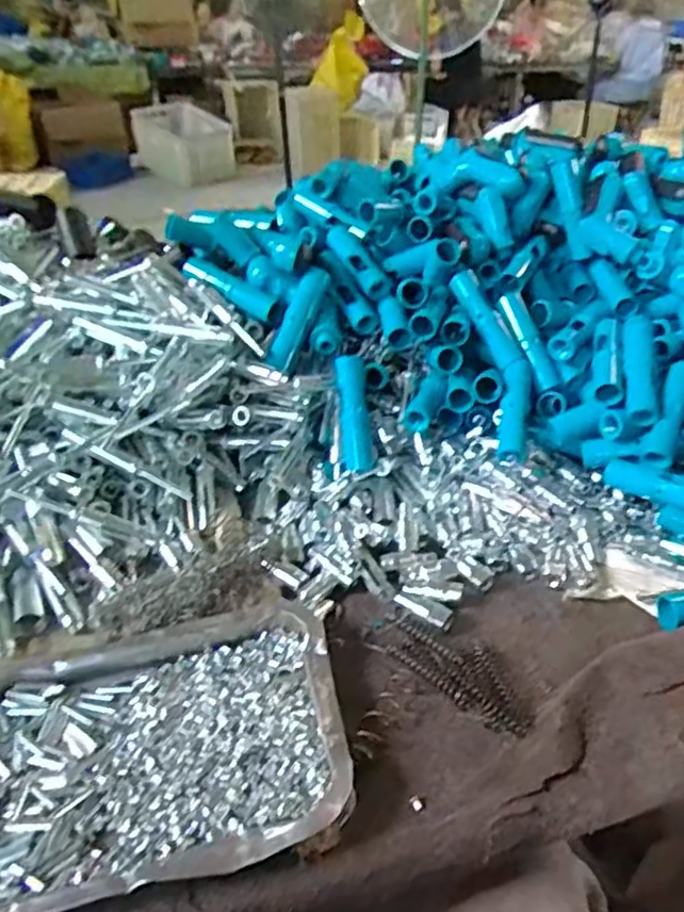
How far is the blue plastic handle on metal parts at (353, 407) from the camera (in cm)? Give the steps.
Opposite edges: (350, 355), (358, 473)
Physical span ~ 12.4 cm
Apparent span = sqrt((358 - 350)**2 + (473 - 355)**2) = 118 px
Focal length ~ 650 px
Distance from the camera = focal length * physical span / apparent span = 650 * 12.4 / 118 = 68.3 cm
